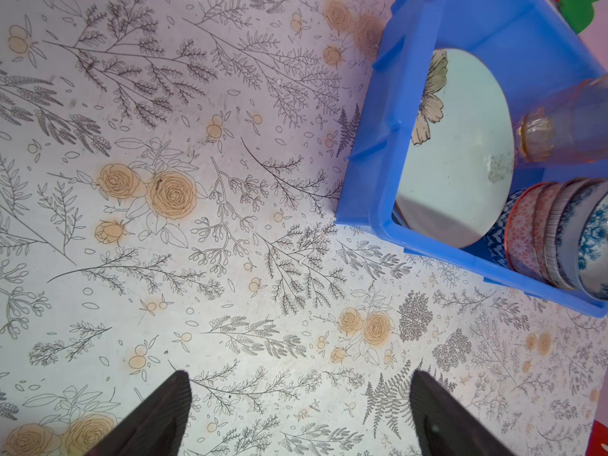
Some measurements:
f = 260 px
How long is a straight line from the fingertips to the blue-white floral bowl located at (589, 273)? I estimate 12.6 inches.
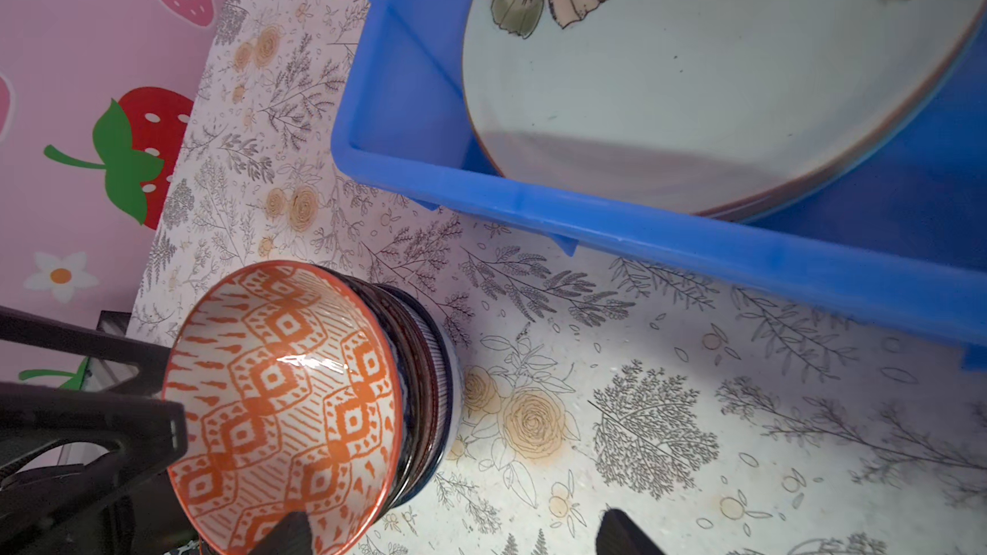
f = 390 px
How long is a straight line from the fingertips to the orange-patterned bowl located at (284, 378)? I estimate 5.8 inches.
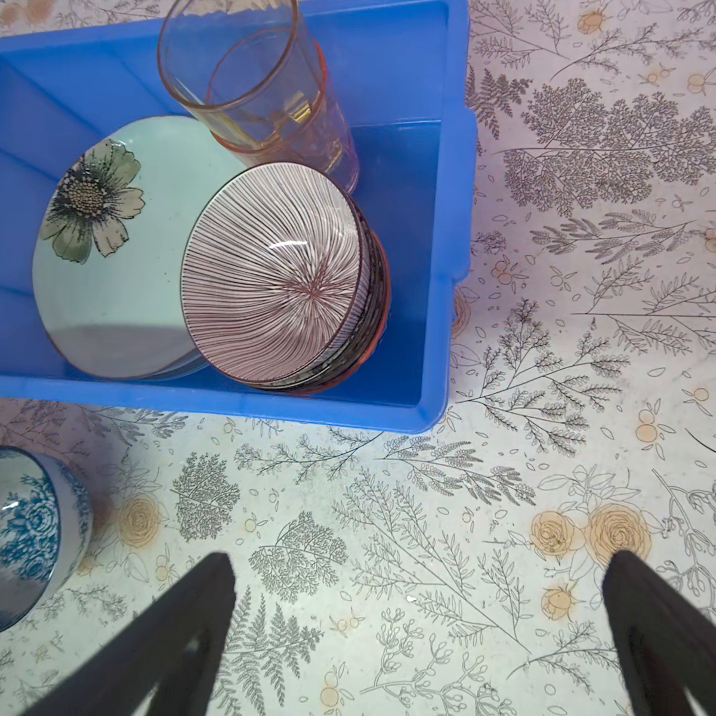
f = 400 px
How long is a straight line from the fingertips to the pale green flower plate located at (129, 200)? I estimate 14.9 inches.
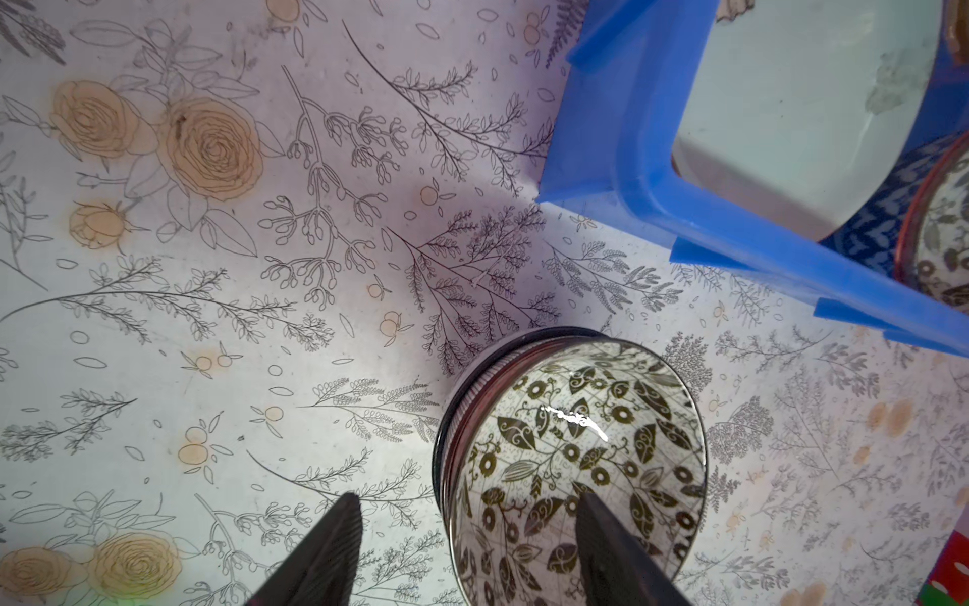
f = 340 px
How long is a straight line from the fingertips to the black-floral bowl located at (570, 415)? I estimate 4.1 inches.
